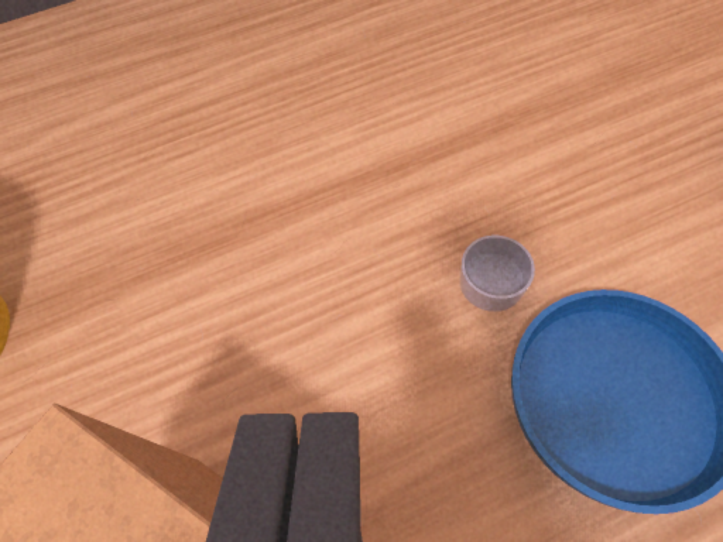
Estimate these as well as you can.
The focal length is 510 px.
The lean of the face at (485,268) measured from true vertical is 90 deg.
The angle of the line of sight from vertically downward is 28 deg.
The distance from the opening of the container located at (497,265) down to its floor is 1.7 cm.
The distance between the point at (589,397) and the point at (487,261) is 9.2 cm.
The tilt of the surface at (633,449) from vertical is 90 deg.
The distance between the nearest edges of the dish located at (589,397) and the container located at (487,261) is 1.4 cm.
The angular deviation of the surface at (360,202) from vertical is 90 deg.
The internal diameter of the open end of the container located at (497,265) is 3.7 cm.
